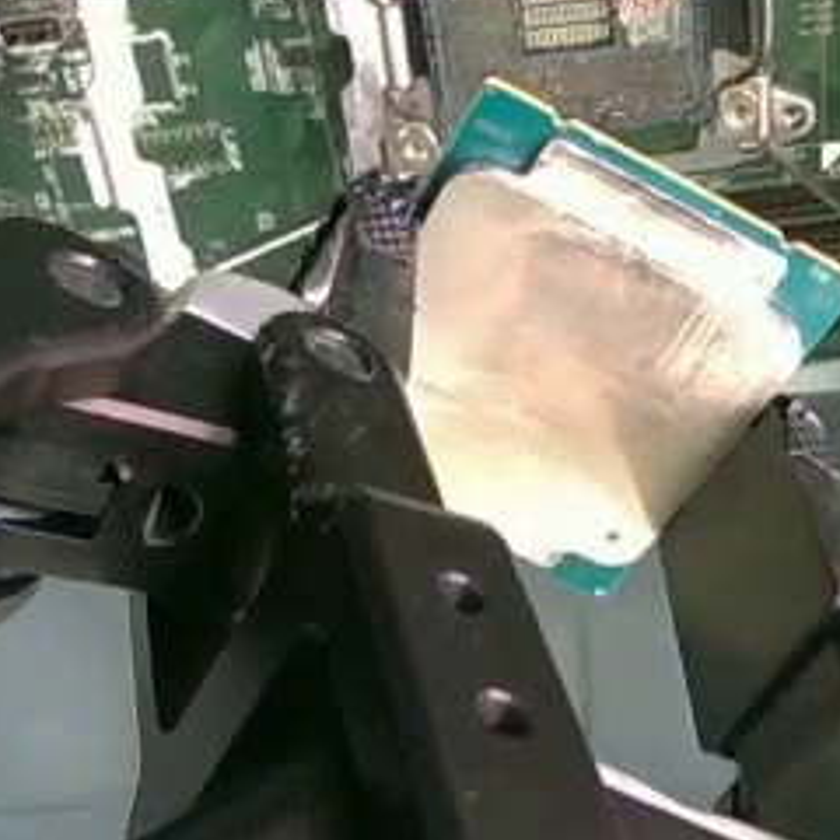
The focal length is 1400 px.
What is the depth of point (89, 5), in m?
0.243
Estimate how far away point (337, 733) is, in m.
0.084
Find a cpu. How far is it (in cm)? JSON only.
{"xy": [589, 334], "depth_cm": 14.4}
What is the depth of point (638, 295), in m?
0.141
